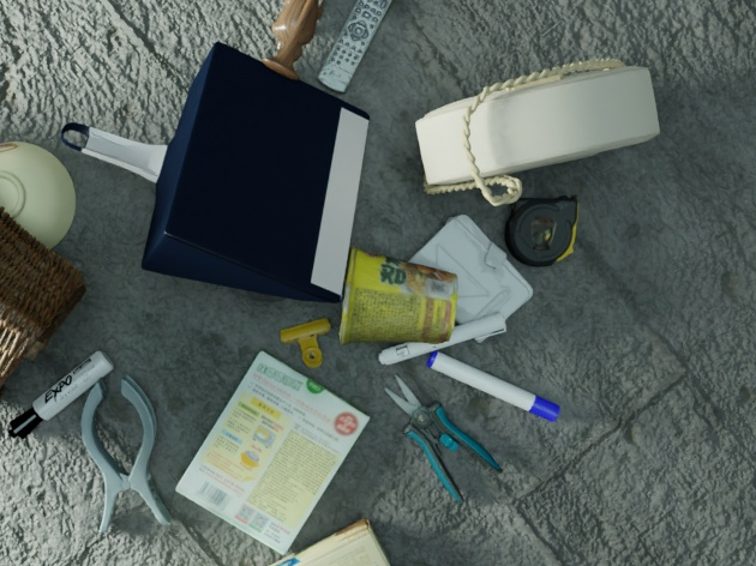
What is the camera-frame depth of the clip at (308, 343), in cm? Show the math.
Edge pixels: (279, 332), (329, 331)
Physical size across the view ≈ 5.0 cm
Size in the image = √((329 − 279)² + (332 − 331)²) = 50 px
Focal length ≈ 1100 px
Depth = focal length × physical size / size in the image = 1100 × 5.0 / 50 = 110.0 cm
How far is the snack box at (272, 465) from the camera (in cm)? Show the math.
Edge pixels: (316, 382), (229, 523)
Physical size across the view ≈ 17.0 cm
Size in the image = √((316 − 229)² + (523 − 382)²) = 166 px
Depth = focal length × physical size / size in the image = 1100 × 17.0 / 166 = 112.7 cm
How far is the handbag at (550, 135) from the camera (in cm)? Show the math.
Edge pixels: (424, 177), (651, 79)
Physical size across the view ≈ 22.9 cm
Size in the image = √((651 − 424)² + (177 − 79)²) = 247 px
Depth = focal length × physical size / size in the image = 1100 × 22.9 / 247 = 102.0 cm
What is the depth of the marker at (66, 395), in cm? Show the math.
Edge pixels: (9, 436), (108, 358)
Physical size across the view ≈ 12.8 cm
Size in the image = √((108 − 9)² + (436 − 358)²) = 126 px
Depth = focal length × physical size / size in the image = 1100 × 12.8 / 126 = 111.7 cm
